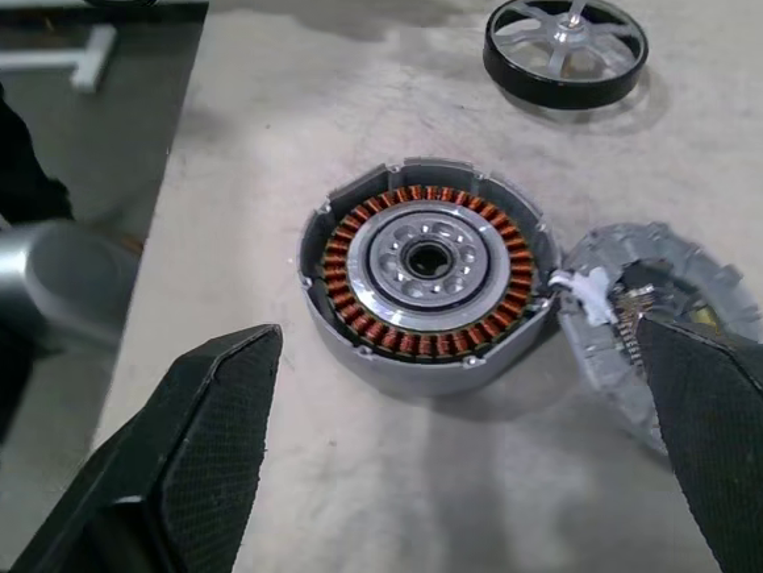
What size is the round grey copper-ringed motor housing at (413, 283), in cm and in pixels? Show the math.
Physical size ≈ 9.3 cm
Edge pixels: (318, 327), (544, 224)
Size in the image = √((544 - 318)² + (327 - 224)²) = 248 px
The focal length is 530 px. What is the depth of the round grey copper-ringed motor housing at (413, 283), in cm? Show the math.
Distance = focal length · physical size / size in the image = 530 · 9.3 / 248 = 19.9 cm
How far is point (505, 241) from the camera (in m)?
0.204
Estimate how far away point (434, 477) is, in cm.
17.5
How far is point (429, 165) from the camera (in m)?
0.211
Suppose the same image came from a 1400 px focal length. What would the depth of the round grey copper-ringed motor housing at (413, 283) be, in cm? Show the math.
Distance = focal length · physical size / size in the image = 1400 · 9.3 / 248 = 52.5 cm
